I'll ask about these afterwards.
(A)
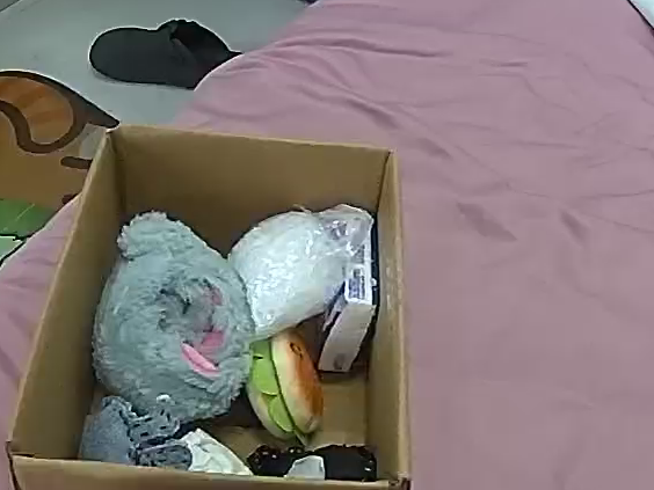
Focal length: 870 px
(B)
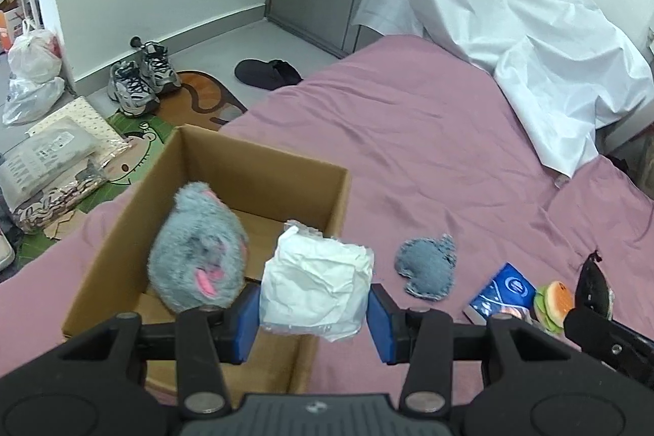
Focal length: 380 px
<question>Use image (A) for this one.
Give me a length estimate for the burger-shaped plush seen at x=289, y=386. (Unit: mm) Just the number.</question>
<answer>53</answer>
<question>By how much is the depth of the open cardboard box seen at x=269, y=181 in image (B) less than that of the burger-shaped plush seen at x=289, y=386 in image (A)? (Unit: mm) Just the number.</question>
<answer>78</answer>
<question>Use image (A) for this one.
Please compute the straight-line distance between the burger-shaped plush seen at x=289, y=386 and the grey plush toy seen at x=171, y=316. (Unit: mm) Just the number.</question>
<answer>66</answer>
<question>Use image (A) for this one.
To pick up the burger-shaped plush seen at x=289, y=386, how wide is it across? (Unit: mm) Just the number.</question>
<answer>35</answer>
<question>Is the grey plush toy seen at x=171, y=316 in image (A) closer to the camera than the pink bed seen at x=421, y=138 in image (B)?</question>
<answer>Yes.</answer>
